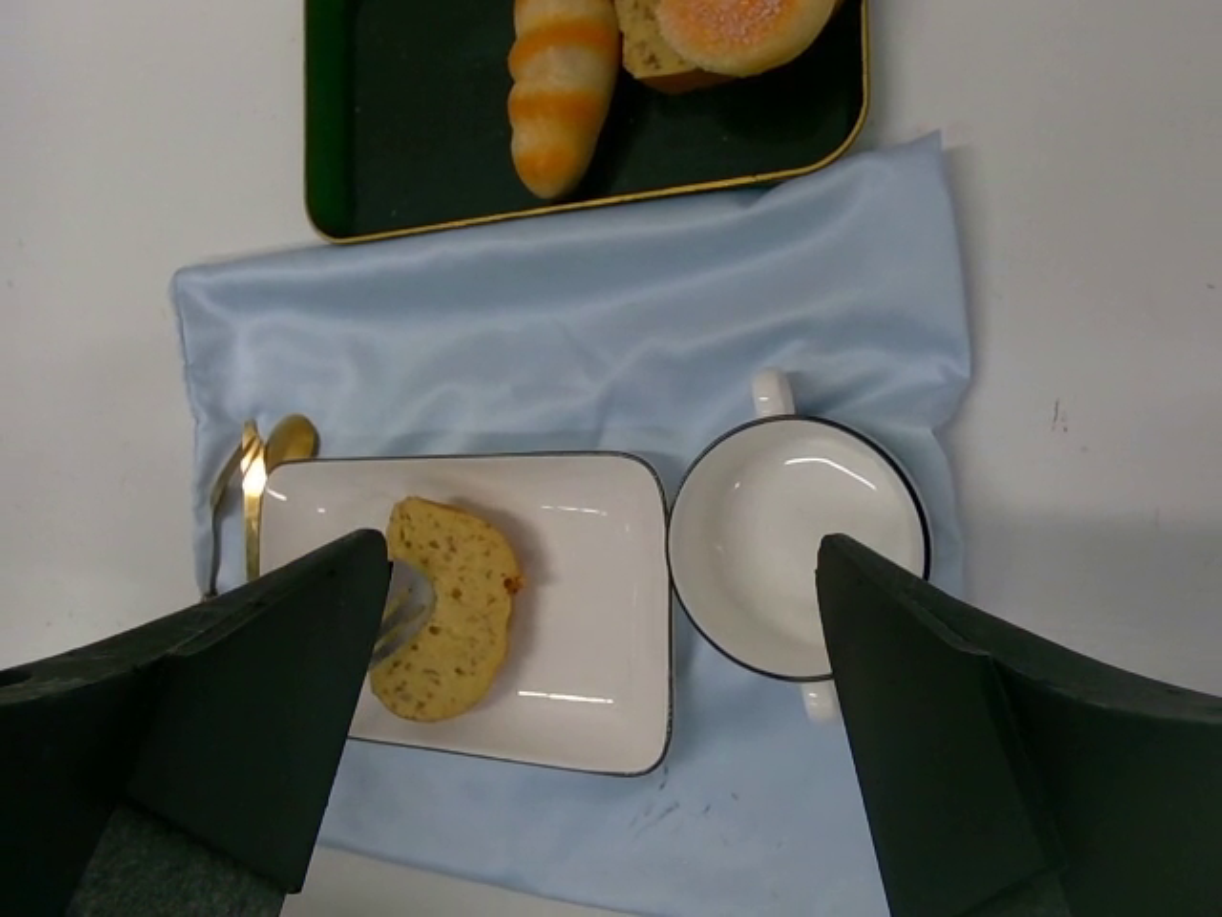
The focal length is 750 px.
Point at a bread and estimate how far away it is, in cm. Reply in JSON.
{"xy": [443, 673], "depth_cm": 38.0}
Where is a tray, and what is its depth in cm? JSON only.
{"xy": [405, 77], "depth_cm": 43.3}
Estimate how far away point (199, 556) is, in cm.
48.0
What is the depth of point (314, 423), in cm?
45.4
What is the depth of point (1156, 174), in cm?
29.9
